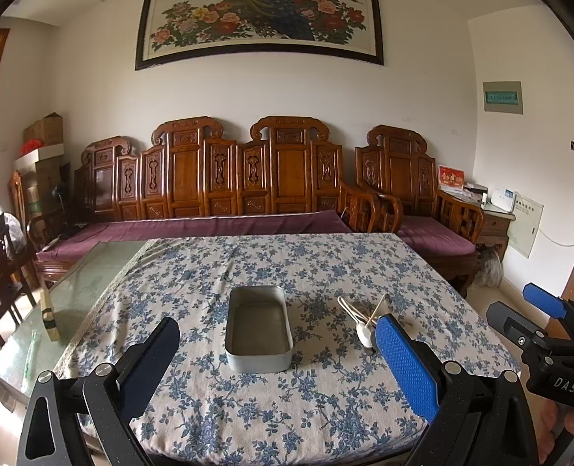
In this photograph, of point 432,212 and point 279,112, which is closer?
point 279,112

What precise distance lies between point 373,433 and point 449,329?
34.1 centimetres

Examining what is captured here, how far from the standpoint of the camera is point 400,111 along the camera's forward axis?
152.6 cm

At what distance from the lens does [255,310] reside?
1.787 ft

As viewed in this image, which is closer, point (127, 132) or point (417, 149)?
point (127, 132)

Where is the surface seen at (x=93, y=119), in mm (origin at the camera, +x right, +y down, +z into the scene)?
(-1512, -940, 1305)

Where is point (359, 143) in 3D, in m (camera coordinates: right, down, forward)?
(0.521, -0.644, 1.601)

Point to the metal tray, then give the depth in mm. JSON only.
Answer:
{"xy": [259, 328], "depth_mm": 492}

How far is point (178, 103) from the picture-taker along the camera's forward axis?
4.565 feet

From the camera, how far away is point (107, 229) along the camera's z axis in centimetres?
132.7

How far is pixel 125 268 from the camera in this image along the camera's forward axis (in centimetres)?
69.4

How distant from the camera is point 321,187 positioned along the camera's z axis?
1587 millimetres

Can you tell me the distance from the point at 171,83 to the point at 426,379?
1887 millimetres

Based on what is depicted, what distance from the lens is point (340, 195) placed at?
5.198 ft

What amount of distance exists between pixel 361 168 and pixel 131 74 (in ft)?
6.060

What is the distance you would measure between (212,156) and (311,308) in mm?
1282

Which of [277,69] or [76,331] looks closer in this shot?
[76,331]

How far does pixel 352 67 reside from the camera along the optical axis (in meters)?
1.395
